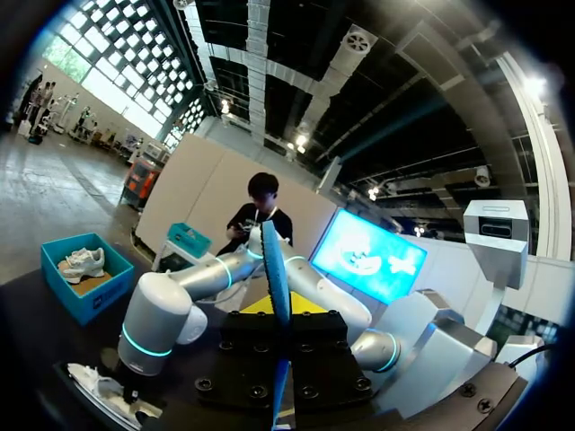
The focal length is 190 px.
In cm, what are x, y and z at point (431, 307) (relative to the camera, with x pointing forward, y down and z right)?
(34.6, 22.8, 37.8)

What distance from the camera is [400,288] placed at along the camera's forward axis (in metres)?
1.497

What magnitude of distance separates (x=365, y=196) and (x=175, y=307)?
25.015ft

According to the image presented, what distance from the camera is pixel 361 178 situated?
6361 mm

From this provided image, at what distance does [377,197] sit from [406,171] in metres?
2.141

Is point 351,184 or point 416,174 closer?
point 416,174

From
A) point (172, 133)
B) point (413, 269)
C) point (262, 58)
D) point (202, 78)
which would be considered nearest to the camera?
point (413, 269)

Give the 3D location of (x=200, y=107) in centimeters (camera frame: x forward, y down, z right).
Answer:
(653.9, -484.7, -367.3)

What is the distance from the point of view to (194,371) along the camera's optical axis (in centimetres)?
46.1

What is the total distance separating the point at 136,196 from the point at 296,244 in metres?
3.687

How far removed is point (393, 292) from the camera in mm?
1521

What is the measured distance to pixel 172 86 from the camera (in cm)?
490.4

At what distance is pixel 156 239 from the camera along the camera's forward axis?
2.211 m

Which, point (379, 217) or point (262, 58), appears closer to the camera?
point (262, 58)

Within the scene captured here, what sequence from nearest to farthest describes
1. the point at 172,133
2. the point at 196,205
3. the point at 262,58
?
1. the point at 196,205
2. the point at 262,58
3. the point at 172,133

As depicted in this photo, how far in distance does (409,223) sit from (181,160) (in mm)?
7685

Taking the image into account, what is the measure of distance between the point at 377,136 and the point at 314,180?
3.596 meters

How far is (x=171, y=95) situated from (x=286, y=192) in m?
6.948

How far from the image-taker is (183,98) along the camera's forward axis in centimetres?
557.8

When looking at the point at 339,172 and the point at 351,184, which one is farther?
the point at 351,184

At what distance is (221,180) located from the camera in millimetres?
2252

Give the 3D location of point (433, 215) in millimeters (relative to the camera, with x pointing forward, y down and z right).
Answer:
(5086, -166, 5046)

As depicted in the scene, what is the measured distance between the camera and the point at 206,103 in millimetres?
6544
